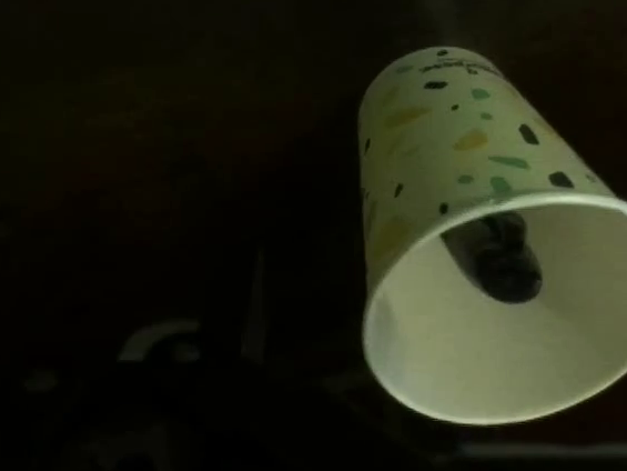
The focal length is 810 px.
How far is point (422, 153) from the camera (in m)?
0.236
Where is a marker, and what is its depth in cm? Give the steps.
Position in the image: (496, 261)
Opposite edges: (465, 272), (530, 250)
Size in the image = √((530 − 465)² + (272 − 250)²) = 69 px
Actual size ≈ 1.6 cm
Depth = focal length × actual size ÷ size in the image = 810 × 1.6 ÷ 69 = 18.8 cm
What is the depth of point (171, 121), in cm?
29.9
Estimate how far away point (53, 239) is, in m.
0.323
